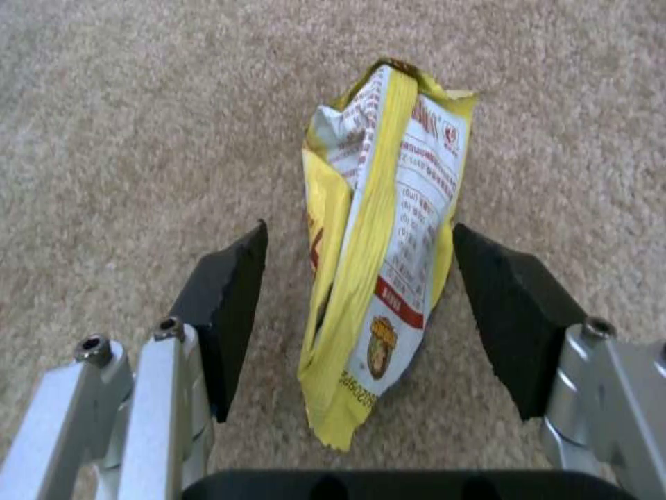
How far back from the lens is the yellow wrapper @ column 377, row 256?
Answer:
10.4 cm
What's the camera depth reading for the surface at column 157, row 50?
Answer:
17.5 cm
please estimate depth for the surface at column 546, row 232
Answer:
13.6 cm
